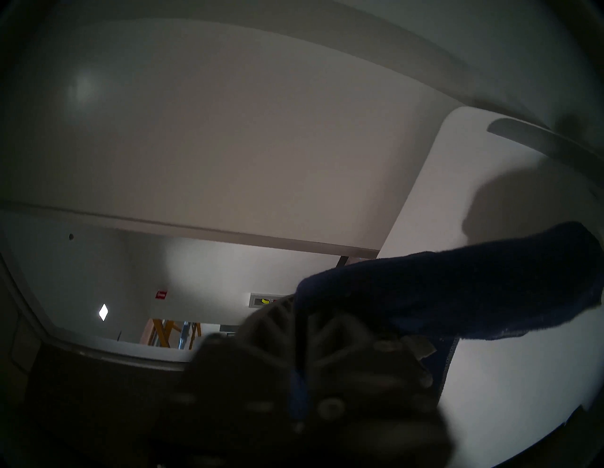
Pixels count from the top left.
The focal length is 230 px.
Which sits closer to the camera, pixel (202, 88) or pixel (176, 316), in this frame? Pixel (202, 88).
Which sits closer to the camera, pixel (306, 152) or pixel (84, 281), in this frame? Pixel (306, 152).
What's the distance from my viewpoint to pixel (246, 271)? Approximately 2.73 meters.
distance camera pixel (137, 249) Approximately 2.38 meters.
